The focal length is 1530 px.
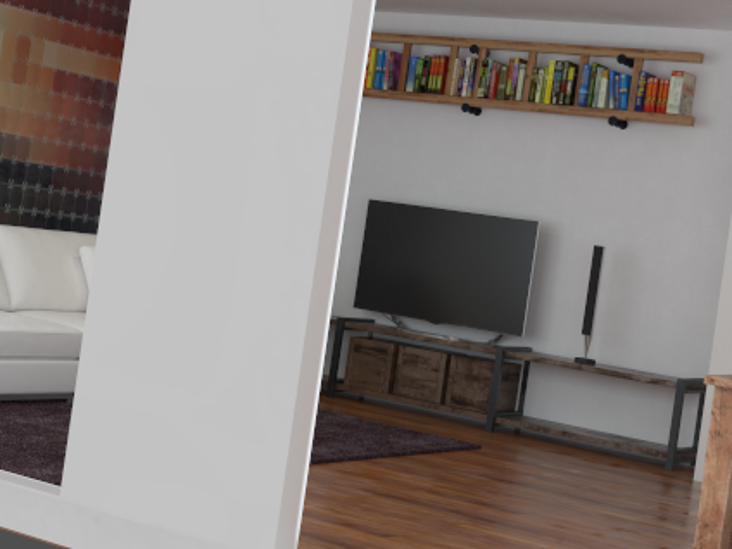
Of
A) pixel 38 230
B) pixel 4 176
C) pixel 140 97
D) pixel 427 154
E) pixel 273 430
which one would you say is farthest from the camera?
pixel 427 154

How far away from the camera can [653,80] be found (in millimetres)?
8766

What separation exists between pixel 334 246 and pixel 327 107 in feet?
1.23

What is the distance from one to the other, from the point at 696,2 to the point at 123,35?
3.64 m

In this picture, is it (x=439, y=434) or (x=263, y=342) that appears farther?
(x=439, y=434)

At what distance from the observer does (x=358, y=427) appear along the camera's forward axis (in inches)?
324

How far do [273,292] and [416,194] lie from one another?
5.67 m

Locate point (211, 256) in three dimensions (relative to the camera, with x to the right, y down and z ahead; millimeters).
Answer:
(-432, -51, 4314)

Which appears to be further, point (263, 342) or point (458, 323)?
point (458, 323)

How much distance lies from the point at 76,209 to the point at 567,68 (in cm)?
311

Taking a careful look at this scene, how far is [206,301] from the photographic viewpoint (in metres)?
4.32

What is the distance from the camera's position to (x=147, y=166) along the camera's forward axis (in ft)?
14.6

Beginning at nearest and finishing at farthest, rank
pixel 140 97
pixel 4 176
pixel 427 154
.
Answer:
1. pixel 140 97
2. pixel 4 176
3. pixel 427 154

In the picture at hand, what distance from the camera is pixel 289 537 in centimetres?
419

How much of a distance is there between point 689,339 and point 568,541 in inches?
123

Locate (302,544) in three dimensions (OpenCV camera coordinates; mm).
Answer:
(-210, 904, 5167)

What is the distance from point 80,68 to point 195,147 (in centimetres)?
519

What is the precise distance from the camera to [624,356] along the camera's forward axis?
8.96 meters

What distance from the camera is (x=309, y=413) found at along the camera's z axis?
13.8 feet

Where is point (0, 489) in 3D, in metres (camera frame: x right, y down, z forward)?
(-1.14, 0.67, 4.85)

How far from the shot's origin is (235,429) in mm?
4237

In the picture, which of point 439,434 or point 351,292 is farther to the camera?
point 351,292

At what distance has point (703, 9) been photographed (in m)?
8.14
